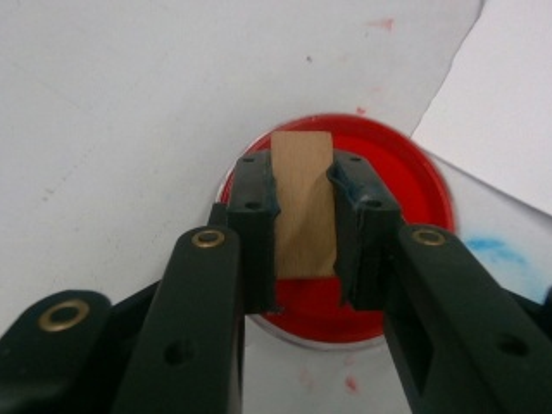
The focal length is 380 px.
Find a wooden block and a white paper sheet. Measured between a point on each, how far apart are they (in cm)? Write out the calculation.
Wooden block: pixel (301, 149), depth ≈ 10.4 cm
White paper sheet: pixel (533, 119), depth ≈ 14.2 cm
Offset in the image plane ≈ 9.3 cm
Depth offset = 14.2 - 10.4 = 3.8 cm
Straight-line distance = √(offset in the image plane² + depth offset²) = √(9.3² + 3.8²) = 10.0 cm
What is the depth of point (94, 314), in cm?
6.0
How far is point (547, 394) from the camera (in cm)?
4.5
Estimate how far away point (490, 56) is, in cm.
15.1
